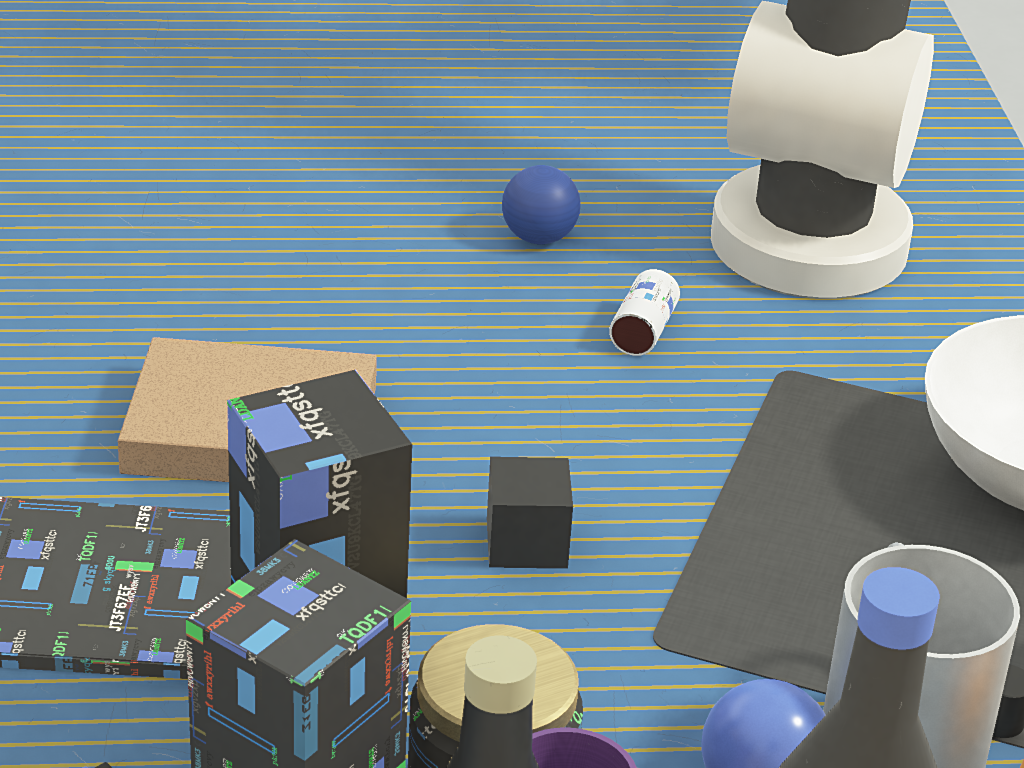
Operator: What distance is the cube located at [529, 512] from the camera at? I need it in meters. Digits only.
Robot: 1.38
Operator: Tell me the distance from the viewpoint to the surface at [546, 415]. I need it in meters. Digits only.
Robot: 1.53
Operator: Seen from the camera, which is farther off, the surface at [56, 562] or the battery located at [644, 312]?
Robot: battery located at [644, 312]
Operator: checking depth order, the ball located at [541, 204] or the surface at [867, 739] nearer the camera?
Robot: surface at [867, 739]
